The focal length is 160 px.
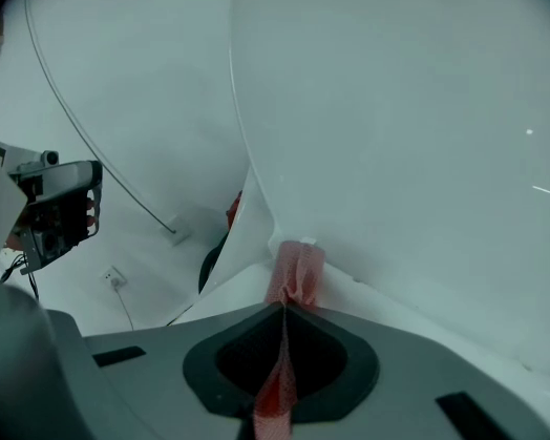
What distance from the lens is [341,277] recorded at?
4.29 inches

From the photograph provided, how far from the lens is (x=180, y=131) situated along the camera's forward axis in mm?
510

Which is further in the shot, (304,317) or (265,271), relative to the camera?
(265,271)

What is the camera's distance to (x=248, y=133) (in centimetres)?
14.3

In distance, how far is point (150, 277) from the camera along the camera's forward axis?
0.543 metres

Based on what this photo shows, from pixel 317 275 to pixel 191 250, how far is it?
63.3cm

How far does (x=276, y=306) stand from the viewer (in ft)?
0.319

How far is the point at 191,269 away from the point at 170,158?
0.452 metres

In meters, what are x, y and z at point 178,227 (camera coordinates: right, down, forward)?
(-0.378, 0.027, 0.576)

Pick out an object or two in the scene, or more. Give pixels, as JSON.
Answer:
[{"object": "cloth", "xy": [296, 271]}]

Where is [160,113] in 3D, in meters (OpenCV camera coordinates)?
(-0.423, -0.387, 0.454)

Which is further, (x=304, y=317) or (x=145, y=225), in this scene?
(x=145, y=225)

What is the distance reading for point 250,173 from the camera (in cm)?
17.5

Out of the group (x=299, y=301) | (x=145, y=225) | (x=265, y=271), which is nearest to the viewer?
(x=299, y=301)

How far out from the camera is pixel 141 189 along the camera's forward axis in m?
0.486

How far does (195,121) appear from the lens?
0.524 m

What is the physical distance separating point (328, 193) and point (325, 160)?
24 millimetres

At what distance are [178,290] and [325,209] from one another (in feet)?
2.432
